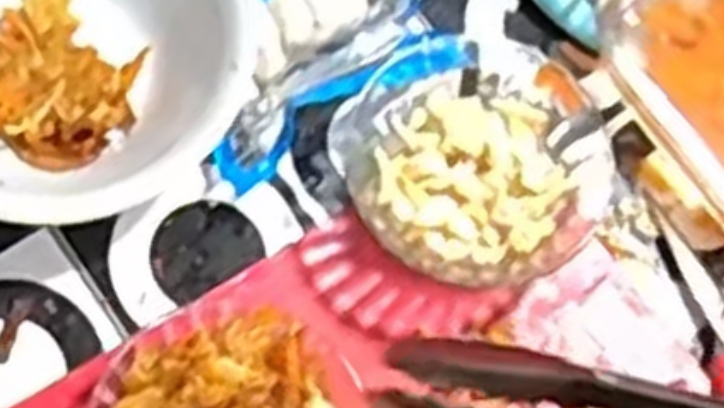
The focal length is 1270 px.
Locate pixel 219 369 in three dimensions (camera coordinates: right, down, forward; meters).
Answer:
(-0.053, 0.062, 0.474)

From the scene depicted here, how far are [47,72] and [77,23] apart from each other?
1.35 inches

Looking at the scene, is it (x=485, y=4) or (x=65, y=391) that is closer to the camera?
(x=65, y=391)

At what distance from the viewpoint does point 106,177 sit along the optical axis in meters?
0.534

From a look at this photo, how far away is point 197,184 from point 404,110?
98 millimetres

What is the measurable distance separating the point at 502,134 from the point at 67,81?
190mm

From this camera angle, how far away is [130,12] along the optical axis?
56.9cm

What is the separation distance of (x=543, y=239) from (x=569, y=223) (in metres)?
0.012

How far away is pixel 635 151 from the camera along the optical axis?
596 millimetres

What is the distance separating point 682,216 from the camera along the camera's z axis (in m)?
0.590

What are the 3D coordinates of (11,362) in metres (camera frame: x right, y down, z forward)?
(-0.150, 0.068, 0.529)

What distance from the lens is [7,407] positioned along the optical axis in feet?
1.698

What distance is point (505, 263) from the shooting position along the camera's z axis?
20.89 inches

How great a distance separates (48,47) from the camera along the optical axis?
0.554 m

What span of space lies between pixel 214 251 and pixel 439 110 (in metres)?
0.116

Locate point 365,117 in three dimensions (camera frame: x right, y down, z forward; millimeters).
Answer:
(1, -37, 542)

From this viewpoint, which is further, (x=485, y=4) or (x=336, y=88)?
(x=485, y=4)

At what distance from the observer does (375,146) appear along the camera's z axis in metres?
0.546

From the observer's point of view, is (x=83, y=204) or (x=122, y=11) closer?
(x=83, y=204)

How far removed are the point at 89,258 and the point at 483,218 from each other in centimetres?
17.1

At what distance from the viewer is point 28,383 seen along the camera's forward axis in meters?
0.526
